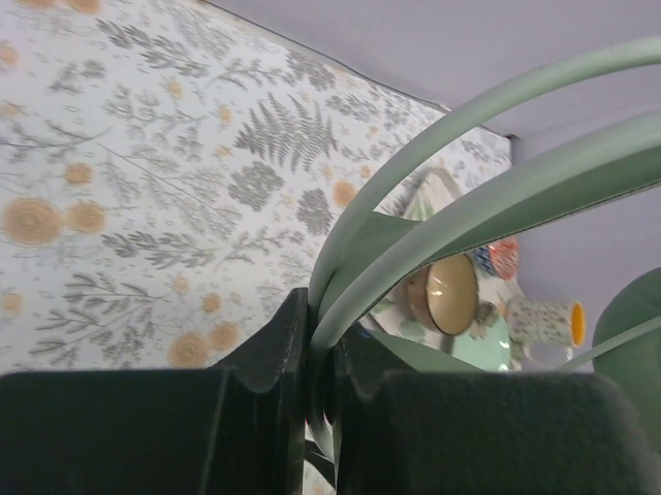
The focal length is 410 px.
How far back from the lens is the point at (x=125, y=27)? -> 39.0cm
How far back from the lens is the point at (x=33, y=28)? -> 34.2cm
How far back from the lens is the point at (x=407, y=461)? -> 3.4cm
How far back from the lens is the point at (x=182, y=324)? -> 40.7cm
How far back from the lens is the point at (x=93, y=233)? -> 36.1cm
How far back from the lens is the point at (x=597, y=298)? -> 79.6cm
